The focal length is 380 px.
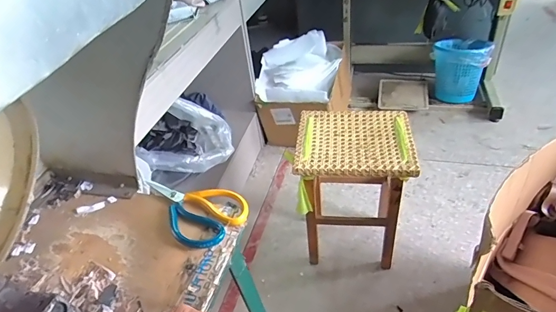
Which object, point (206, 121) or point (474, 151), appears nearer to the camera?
point (206, 121)

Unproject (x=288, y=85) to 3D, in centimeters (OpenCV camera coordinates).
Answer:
(5.2, -34.4, 183.7)

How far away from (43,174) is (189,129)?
2.374 ft

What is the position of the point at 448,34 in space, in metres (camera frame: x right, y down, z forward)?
(0.893, -0.636, 1.969)

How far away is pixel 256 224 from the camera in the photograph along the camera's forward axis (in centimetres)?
159.5

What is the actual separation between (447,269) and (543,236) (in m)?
0.436

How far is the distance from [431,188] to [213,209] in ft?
4.307

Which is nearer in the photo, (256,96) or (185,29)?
(185,29)

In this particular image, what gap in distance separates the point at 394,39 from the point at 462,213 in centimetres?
131.2

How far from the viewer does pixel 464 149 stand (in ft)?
5.837

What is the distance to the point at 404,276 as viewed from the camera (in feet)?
4.287

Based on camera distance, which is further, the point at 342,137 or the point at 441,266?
the point at 441,266

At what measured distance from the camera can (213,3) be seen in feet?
4.616

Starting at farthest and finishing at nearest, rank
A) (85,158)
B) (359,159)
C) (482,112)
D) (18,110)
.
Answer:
1. (482,112)
2. (359,159)
3. (85,158)
4. (18,110)

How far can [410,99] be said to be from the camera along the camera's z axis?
206.9 centimetres

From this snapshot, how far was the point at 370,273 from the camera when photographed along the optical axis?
1.344m

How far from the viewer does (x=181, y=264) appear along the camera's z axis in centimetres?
48.0

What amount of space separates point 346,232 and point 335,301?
25.9cm

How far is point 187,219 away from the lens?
0.539m

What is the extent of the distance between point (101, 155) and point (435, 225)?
1280 millimetres

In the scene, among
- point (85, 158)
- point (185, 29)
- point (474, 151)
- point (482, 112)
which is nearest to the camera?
point (85, 158)

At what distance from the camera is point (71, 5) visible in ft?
0.665

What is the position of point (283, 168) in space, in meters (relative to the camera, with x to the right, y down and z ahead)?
(0.029, 0.060, 1.824)
